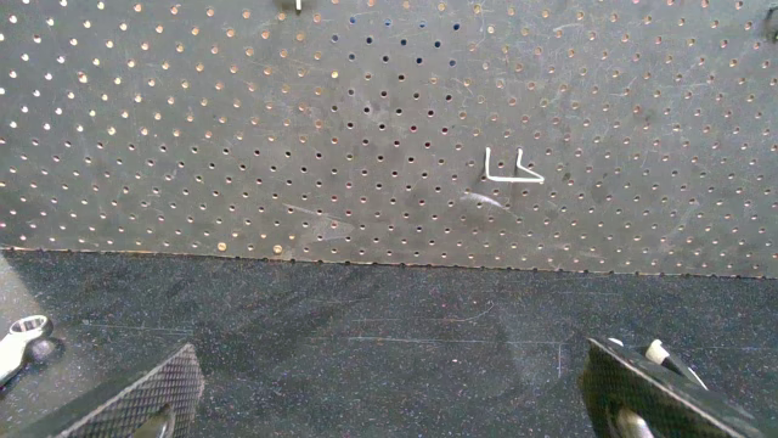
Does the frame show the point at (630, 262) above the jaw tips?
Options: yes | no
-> yes
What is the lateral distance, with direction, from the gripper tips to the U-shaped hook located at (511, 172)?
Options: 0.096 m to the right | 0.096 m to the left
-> 0.096 m to the right
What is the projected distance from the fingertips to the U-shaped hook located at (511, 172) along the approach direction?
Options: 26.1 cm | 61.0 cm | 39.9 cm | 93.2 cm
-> 26.1 cm
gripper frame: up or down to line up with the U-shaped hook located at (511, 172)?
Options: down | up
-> down
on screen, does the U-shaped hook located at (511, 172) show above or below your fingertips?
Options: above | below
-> above
